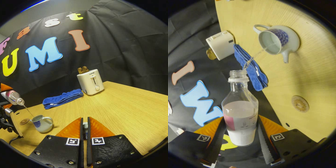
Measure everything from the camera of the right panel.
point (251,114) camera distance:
4in
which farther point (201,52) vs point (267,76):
point (201,52)
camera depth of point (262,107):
23in
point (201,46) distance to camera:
18in
